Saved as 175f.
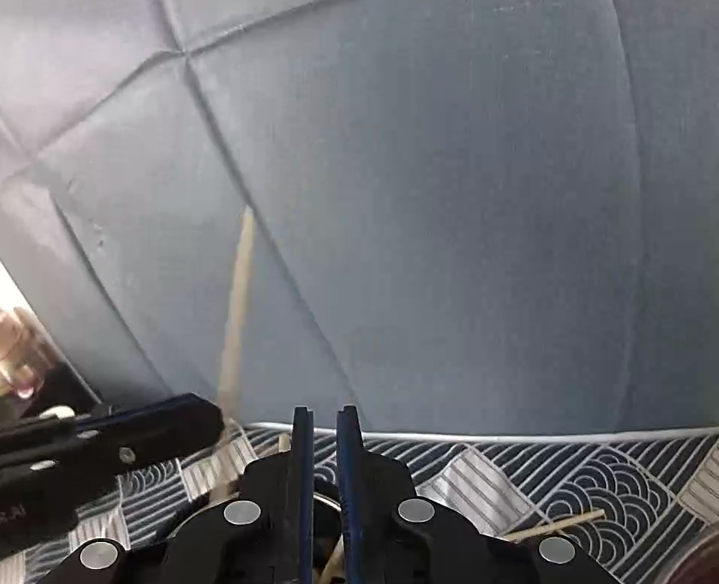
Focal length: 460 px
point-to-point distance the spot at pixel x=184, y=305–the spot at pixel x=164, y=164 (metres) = 0.122
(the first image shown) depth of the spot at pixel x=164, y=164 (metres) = 0.257
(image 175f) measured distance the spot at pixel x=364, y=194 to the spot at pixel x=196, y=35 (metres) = 0.123
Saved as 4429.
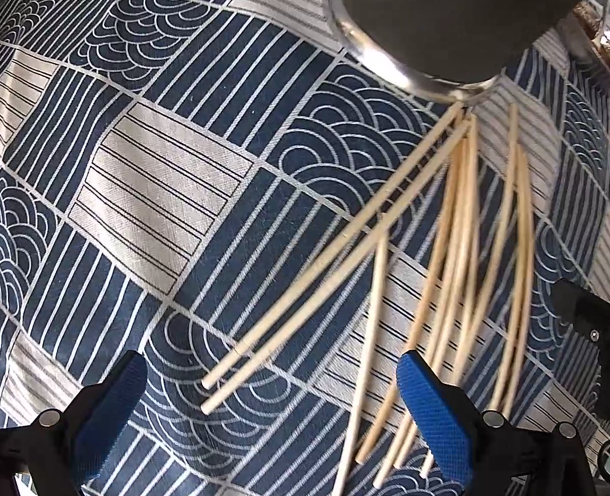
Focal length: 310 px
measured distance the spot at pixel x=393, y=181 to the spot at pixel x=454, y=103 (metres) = 0.066
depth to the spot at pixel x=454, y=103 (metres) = 0.144
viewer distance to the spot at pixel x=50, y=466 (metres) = 0.038
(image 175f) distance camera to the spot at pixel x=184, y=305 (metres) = 0.338
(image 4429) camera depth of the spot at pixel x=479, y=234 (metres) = 0.144
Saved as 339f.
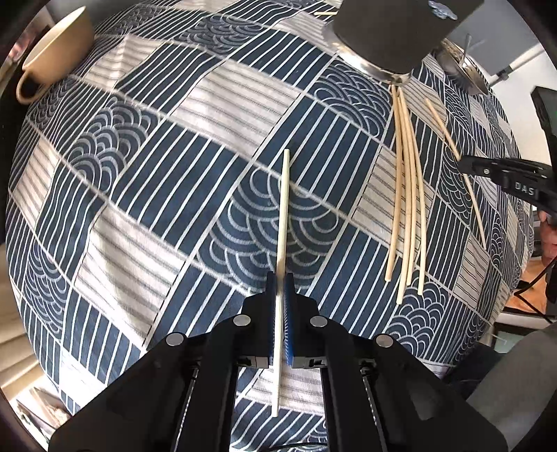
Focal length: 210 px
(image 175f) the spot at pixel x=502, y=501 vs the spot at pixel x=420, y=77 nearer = spot at pixel x=420, y=77
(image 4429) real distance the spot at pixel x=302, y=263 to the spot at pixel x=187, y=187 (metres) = 0.062
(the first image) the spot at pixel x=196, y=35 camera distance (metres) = 0.200
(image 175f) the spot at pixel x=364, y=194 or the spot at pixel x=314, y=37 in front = spot at pixel x=314, y=37
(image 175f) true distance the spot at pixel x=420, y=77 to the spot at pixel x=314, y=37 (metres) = 0.052
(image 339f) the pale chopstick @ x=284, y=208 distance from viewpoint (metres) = 0.132
